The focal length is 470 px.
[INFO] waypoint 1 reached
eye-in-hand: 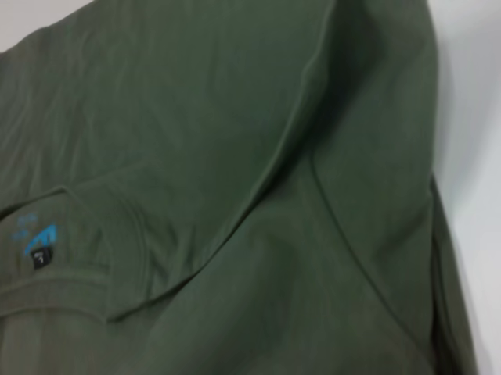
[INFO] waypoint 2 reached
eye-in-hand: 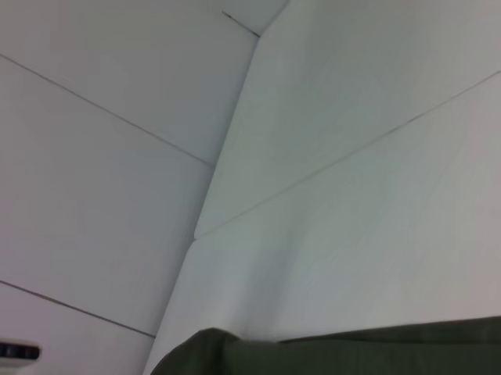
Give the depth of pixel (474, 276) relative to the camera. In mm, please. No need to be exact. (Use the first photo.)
about 202 mm
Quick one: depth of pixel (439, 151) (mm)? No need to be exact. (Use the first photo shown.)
about 232 mm
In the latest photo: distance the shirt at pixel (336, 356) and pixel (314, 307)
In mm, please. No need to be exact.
about 79 mm
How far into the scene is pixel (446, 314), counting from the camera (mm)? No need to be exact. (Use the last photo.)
about 333 mm
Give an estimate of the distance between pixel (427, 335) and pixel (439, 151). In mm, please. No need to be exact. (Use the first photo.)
about 89 mm
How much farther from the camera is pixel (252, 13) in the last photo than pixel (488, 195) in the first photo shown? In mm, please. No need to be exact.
1001 mm
